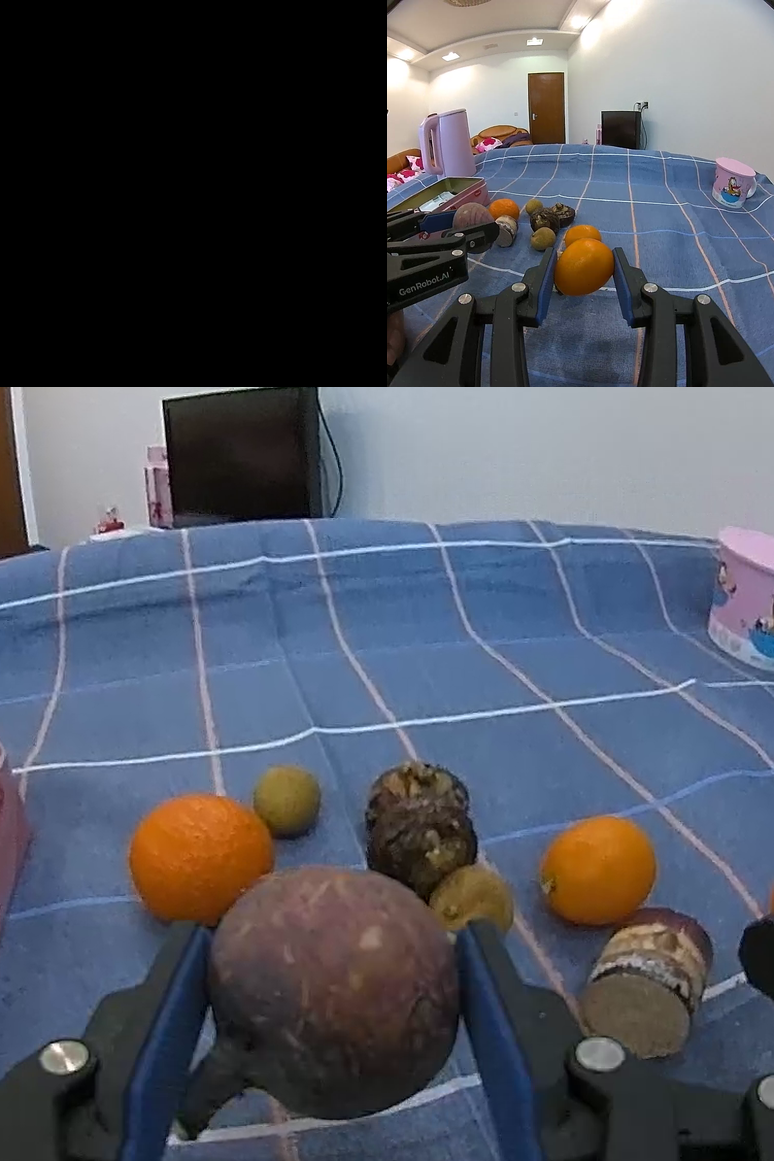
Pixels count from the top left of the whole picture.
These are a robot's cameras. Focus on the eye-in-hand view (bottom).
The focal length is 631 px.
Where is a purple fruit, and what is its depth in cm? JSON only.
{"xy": [335, 990], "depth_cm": 9.4}
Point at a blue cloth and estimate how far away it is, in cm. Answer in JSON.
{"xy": [453, 647], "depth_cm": 38.8}
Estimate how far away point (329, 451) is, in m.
1.597
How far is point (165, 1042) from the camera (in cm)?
8.5
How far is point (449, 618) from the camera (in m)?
0.416
